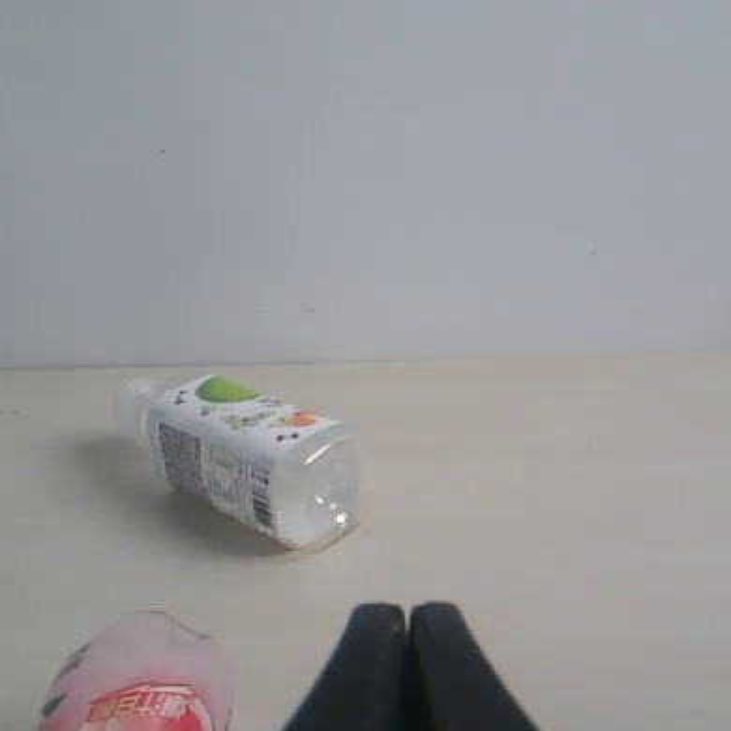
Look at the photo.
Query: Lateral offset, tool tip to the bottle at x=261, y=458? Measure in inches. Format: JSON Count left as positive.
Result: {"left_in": 2.6}
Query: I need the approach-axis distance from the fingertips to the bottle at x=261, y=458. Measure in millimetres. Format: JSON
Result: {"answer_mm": 327}
